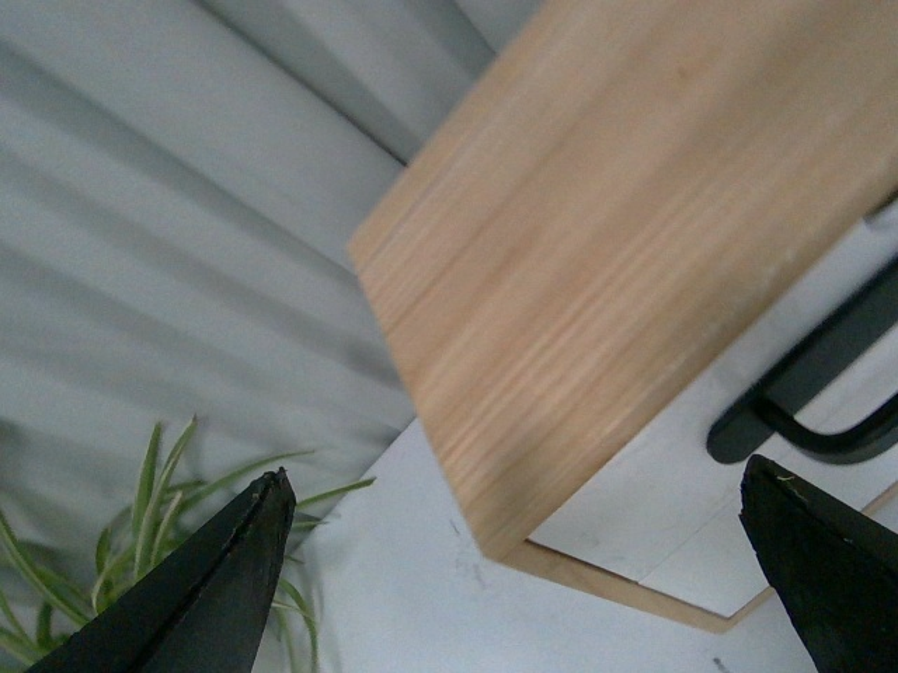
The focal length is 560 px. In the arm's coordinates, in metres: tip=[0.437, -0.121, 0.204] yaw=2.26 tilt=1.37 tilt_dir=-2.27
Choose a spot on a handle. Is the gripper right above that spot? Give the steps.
Handle: pixel (806, 401)
Spot straight below the gripper: (656, 575)
Offset right in the image ≈ 0.047 m
Offset up in the image ≈ 0.059 m
Image right, in the arm's axes = (cos(yaw), sin(yaw)) = (cos(2.26), sin(2.26)) = (-0.636, 0.772)
Image up, in the arm's axes = (-sin(yaw), cos(yaw)) = (-0.772, -0.636)
Move = offset right × image right + offset up × image up = 0.047 × (-0.636, 0.772) + 0.059 × (-0.772, -0.636) = (-0.075, -0.001) m
Target = tip + move = (0.437, -0.121) + (-0.075, -0.001) = (0.362, -0.122) m
Length of the move = √((-0.075)² + (-0.001)²) = 0.075 m
Lined up (within 0.02 m)? 0.075 ≥ 0.02, so no
